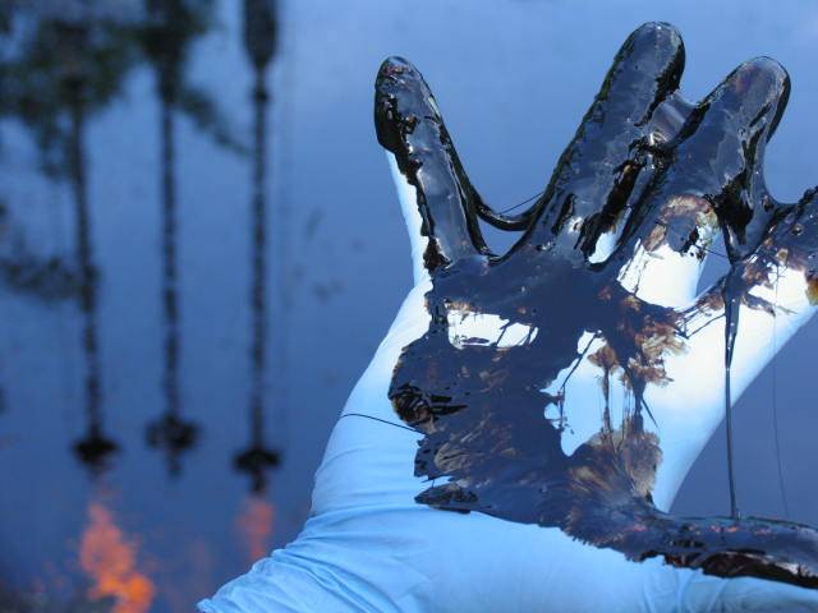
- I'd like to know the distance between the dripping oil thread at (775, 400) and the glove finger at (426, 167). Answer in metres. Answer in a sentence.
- Measured point to point, the dripping oil thread at (775, 400) and the glove finger at (426, 167) are 0.163 m apart.
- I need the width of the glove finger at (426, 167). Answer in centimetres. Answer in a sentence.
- The true width of the glove finger at (426, 167) is 1.7 cm.
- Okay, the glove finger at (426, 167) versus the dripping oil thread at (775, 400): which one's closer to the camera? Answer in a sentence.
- The nearer to the camera, of the glove finger at (426, 167) and the dripping oil thread at (775, 400), is the glove finger.
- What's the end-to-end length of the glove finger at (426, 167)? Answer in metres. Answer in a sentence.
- Based on the photo, the length of the glove finger at (426, 167) is estimated at 0.058 m.
